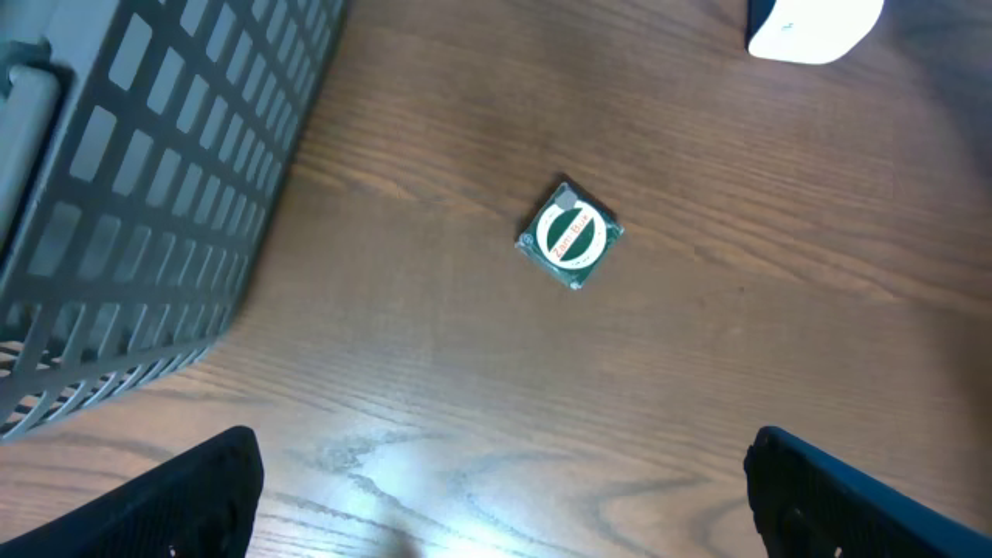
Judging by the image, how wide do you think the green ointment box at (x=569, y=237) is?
6.4 cm
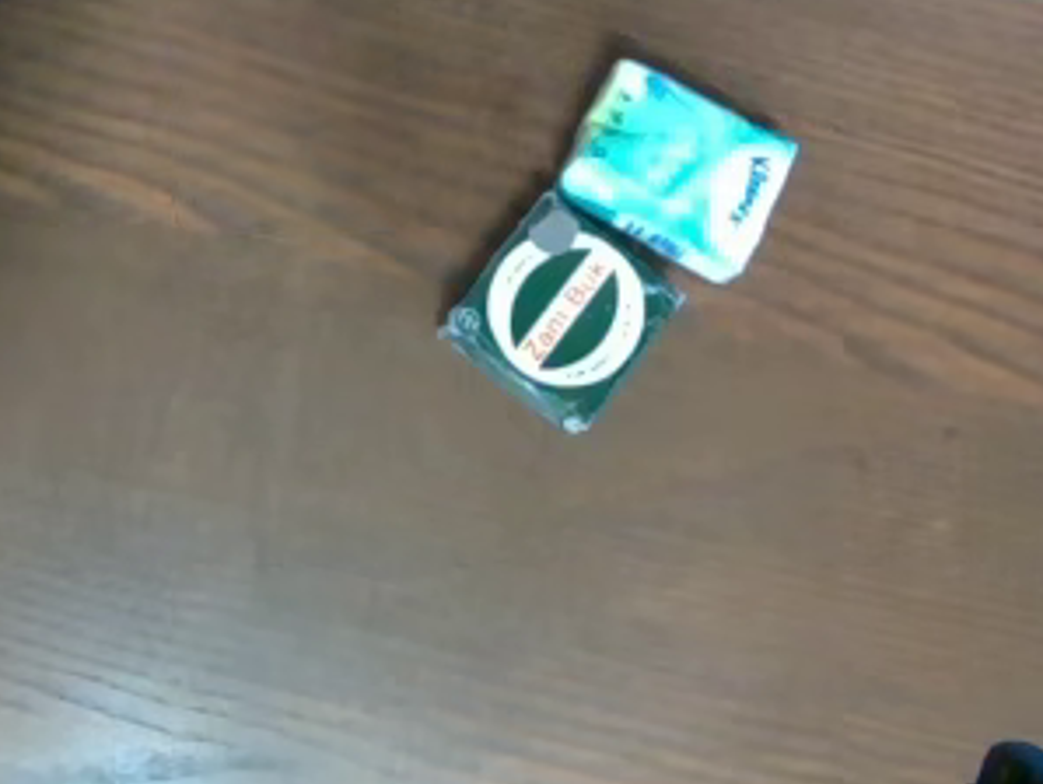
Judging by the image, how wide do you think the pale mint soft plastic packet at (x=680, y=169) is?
7.2 cm
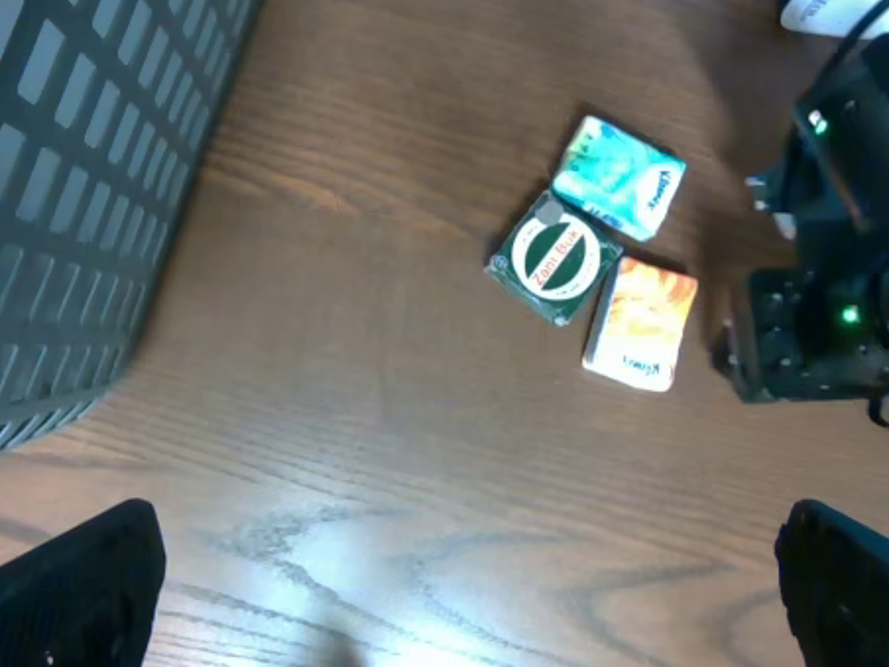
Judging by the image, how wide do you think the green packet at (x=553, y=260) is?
6.3 cm
